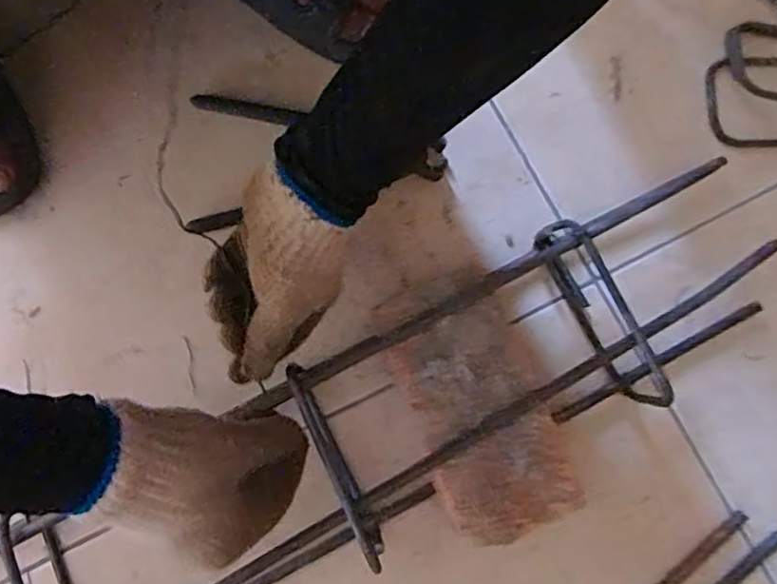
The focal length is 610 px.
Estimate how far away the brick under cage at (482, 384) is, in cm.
44.3
